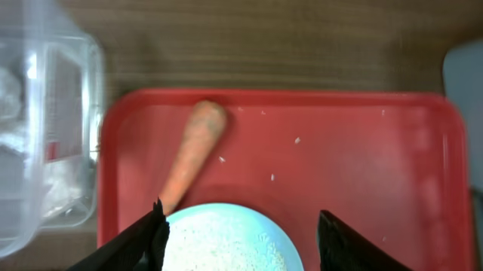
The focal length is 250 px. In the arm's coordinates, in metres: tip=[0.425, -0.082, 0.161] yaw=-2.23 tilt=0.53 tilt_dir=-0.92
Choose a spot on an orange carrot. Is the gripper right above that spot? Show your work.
Orange carrot: pixel (207, 120)
Where the gripper would land: (217, 176)
Gap right in the image ≈ -0.012 m
Gap up in the image ≈ 0.055 m
Image right, in the arm's axes = (cos(yaw), sin(yaw)) = (cos(-2.23), sin(-2.23)) = (-0.612, -0.790)
Image up, in the arm's axes = (-sin(yaw), cos(yaw)) = (0.790, -0.612)
Move = gap right * image right + gap up * image up = -0.012 * (-0.612, -0.790) + 0.055 * (0.790, -0.612) = (0.051, -0.024) m
New position = tip + move = (0.425, -0.082) + (0.051, -0.024) = (0.476, -0.106) m
Distance to move = sqrt(0.051^2 + (-0.024)^2) = 0.056 m
Lined up (within 0.02 m)? 0.056 >= 0.02, so no
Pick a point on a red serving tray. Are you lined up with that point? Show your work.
Red serving tray: pixel (373, 168)
Where the gripper would land: (217, 176)
Gap right in the image ≈ 0.183 m
Gap up in the image ≈ 0.008 m
Image right, in the arm's axes = (cos(yaw), sin(yaw)) = (cos(-2.23), sin(-2.23)) = (-0.612, -0.790)
Image up, in the arm's axes = (-sin(yaw), cos(yaw)) = (0.790, -0.612)
Move = gap right * image right + gap up * image up = 0.183 * (-0.612, -0.790) + 0.008 * (0.790, -0.612) = (-0.106, -0.149) m
New position = tip + move = (0.425, -0.082) + (-0.106, -0.149) = (0.319, -0.231) m
Distance to move = sqrt((-0.106)^2 + (-0.149)^2) = 0.183 m
Lined up (within 0.02 m)? 0.183 >= 0.02, so no
